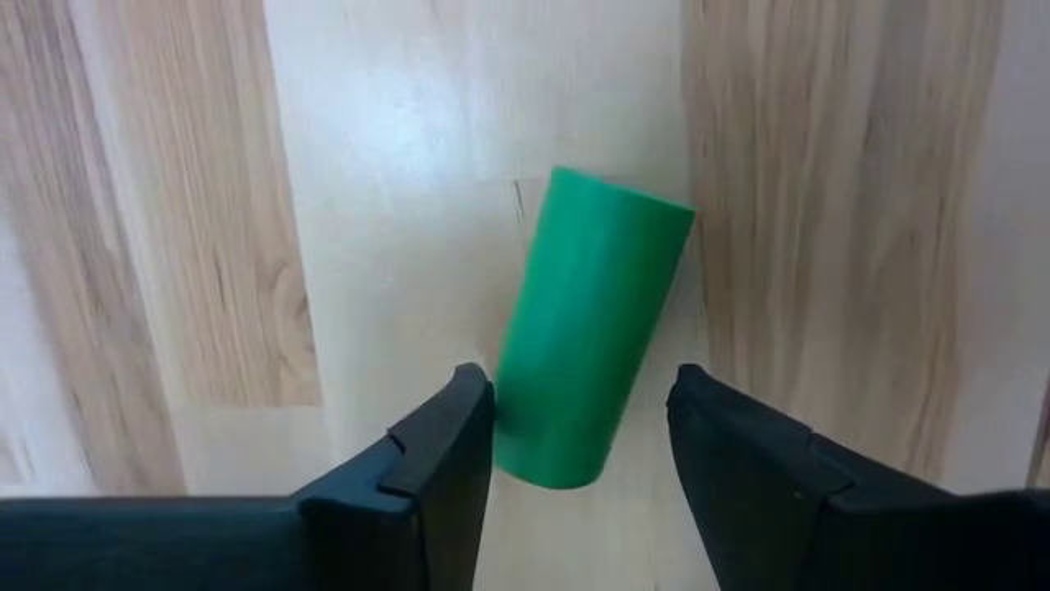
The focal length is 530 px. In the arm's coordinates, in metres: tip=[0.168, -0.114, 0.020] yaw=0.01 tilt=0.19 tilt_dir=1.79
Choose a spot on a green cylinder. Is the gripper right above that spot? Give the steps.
Green cylinder: at (588, 325)
Spot straight below the gripper: (579, 393)
Gap right in the picture ≈ 0.001 m
Gap up in the picture ≈ 0.016 m
Picture right, in the arm's axes = (cos(yaw), sin(yaw)) = (cos(0.01), sin(0.01)) = (1.000, 0.010)
Picture up, in the arm's axes = (-sin(yaw), cos(yaw)) = (-0.010, 1.000)
Move = gap right · picture right + gap up · picture up = 0.001 · (1.000, 0.010) + 0.016 · (-0.010, 1.000) = (0.001, 0.016) m
Target = tip + move = (0.168, -0.114) + (0.001, 0.016) = (0.169, -0.098) m
Length of the move = √(0.001² + 0.016²) = 0.016 m
Lined up (within 0.02 m)? 0.016 < 0.02, so yes
